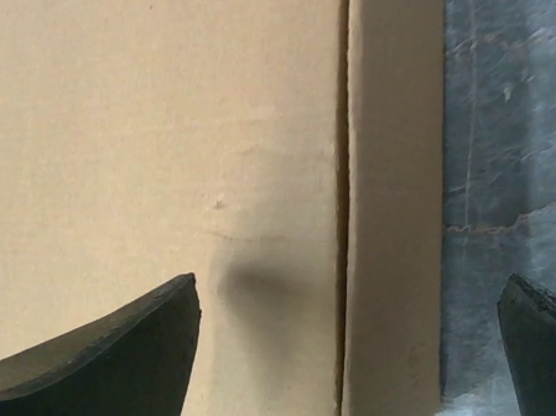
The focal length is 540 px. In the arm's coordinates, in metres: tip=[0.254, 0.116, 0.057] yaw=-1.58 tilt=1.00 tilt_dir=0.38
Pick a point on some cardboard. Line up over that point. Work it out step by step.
Cardboard: at (176, 114)
Spot straight below the gripper: (348, 284)
Error right in the image: about -0.055 m
Error up in the image: about 0.051 m
Image right, in the arm's axes = (cos(yaw), sin(yaw)) = (cos(-1.58), sin(-1.58)) = (-0.009, -1.000)
Image up, in the arm's axes = (-sin(yaw), cos(yaw)) = (1.000, -0.009)
Move = error right * image right + error up * image up = -0.055 * (-0.009, -1.000) + 0.051 * (1.000, -0.009) = (0.051, 0.055) m
Goal = tip + move = (0.254, 0.116) + (0.051, 0.055) = (0.305, 0.171) m
Length of the move = sqrt(0.051^2 + 0.055^2) = 0.075 m
Lined up already (within 0.02 m)? 0.075 >= 0.02, so no
